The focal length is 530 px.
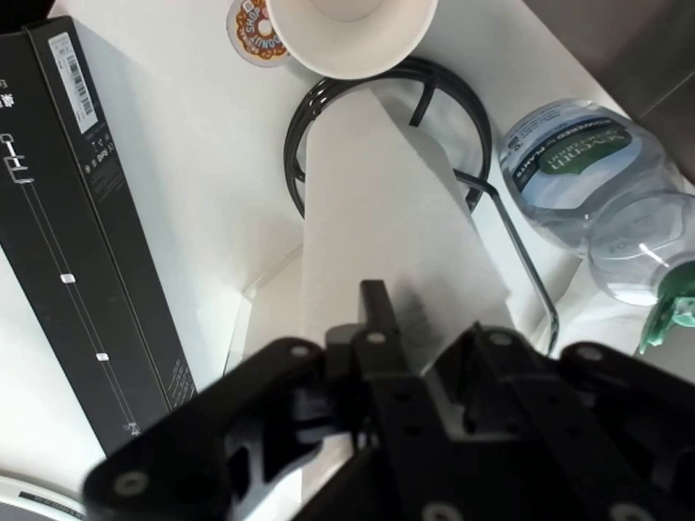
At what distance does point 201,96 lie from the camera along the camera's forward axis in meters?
0.413

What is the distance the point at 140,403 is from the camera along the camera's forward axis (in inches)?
19.66

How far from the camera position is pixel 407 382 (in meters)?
0.103

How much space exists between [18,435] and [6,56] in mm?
492

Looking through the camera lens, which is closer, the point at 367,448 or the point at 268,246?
the point at 367,448

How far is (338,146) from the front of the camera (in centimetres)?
31.3

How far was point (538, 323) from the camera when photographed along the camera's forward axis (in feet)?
1.762

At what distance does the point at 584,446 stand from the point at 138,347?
43.8 cm

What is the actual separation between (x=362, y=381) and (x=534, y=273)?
40.8 centimetres

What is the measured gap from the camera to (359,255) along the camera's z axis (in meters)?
0.210

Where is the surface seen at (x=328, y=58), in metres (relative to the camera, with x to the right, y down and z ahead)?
(-0.012, -0.120, 0.316)

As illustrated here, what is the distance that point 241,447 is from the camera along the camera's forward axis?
9.7cm

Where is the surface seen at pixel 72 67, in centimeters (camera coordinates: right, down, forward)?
(-19.8, -13.9, 36.9)

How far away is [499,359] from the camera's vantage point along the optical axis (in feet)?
0.400

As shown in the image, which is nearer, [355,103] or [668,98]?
[355,103]

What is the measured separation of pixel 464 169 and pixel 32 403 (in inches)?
21.34

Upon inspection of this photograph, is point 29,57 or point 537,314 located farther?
point 537,314

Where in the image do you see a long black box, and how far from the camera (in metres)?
(51, 216), 0.389 metres
